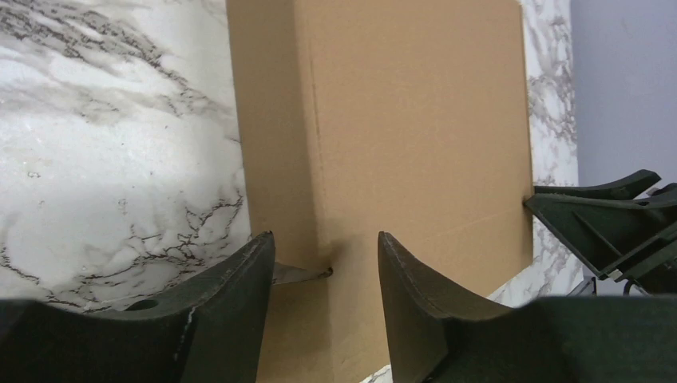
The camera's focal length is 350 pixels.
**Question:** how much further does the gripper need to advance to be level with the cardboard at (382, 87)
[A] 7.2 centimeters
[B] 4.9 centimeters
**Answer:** A

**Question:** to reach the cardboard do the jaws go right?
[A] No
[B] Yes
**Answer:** B

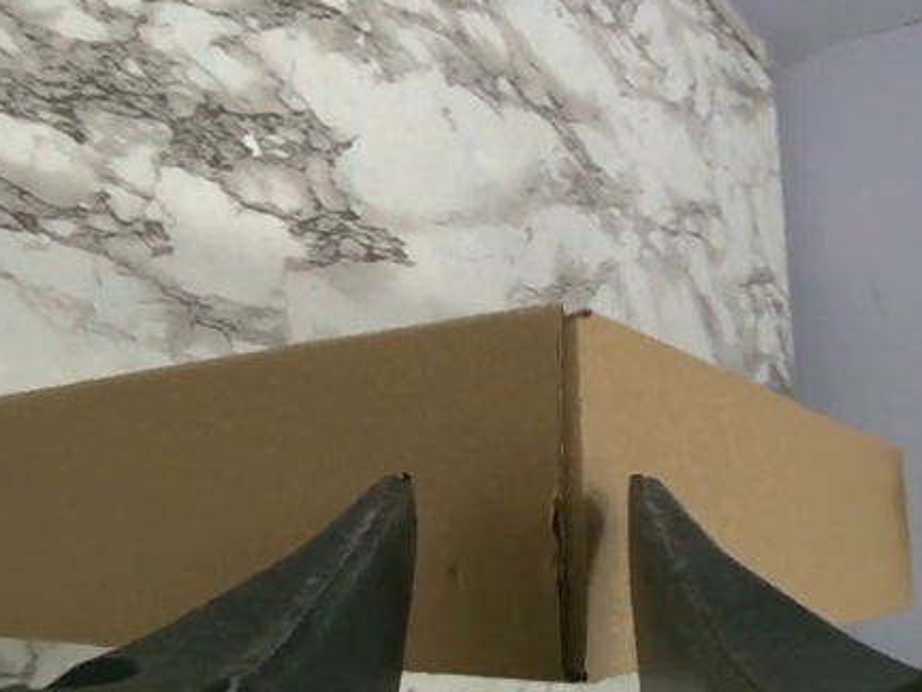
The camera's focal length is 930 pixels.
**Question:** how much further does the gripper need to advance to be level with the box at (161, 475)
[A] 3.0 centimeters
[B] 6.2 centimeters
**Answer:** A

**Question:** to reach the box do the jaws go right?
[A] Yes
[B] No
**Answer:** B

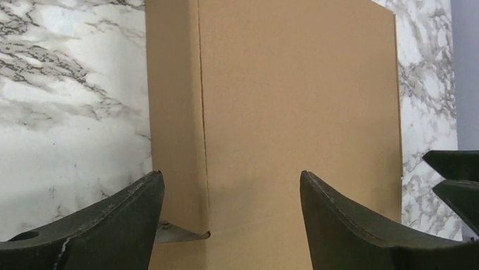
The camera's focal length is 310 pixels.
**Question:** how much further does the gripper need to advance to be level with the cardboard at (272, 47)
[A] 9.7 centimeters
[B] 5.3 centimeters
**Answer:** A

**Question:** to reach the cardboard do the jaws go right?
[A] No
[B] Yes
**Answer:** B

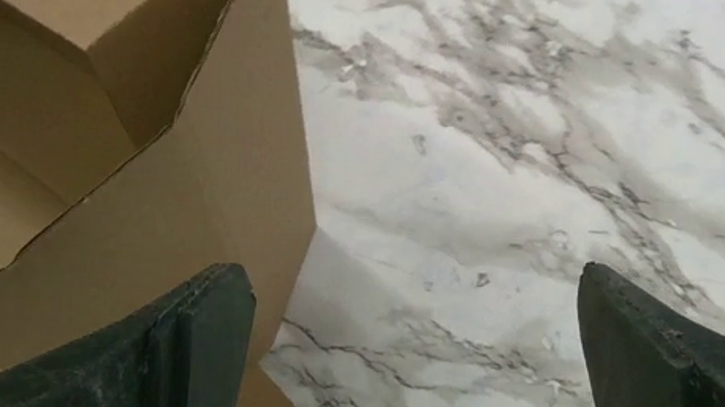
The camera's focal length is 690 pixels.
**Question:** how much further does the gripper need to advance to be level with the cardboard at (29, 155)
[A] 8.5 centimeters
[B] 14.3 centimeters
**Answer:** B

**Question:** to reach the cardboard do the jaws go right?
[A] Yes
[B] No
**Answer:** B

